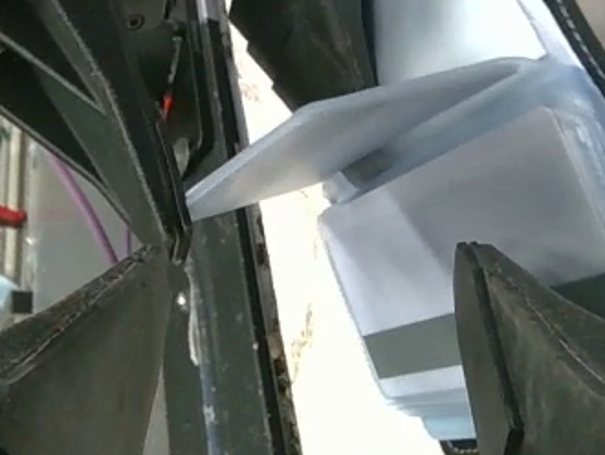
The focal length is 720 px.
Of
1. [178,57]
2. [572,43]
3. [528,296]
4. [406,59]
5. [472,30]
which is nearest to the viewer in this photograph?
[528,296]

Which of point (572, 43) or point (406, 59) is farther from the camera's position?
point (406, 59)

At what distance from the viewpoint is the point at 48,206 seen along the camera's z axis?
911mm

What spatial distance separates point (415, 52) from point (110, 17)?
0.248 feet

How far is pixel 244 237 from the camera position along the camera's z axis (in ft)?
1.453

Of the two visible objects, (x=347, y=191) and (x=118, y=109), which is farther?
(x=347, y=191)

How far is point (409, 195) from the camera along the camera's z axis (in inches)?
7.03

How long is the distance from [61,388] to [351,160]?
10.4 cm

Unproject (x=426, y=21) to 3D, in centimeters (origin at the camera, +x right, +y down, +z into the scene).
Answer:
(3.1, -5.2, 17.6)

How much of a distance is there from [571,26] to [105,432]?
114mm

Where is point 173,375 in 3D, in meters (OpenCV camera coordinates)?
(-0.086, 0.097, 0.494)

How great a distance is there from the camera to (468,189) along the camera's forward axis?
16.3 cm

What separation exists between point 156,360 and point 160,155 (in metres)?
0.046

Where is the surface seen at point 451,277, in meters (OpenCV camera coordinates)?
(0.036, 0.012, 0.171)

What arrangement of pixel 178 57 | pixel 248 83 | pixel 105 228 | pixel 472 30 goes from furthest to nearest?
pixel 105 228 → pixel 178 57 → pixel 248 83 → pixel 472 30

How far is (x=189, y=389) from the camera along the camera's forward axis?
0.467 meters

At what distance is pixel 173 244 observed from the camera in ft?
0.546

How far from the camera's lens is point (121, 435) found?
0.402 ft

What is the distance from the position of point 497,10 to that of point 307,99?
0.225 ft

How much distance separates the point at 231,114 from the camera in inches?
18.57

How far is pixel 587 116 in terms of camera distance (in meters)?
0.138

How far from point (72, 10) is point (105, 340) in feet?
0.246
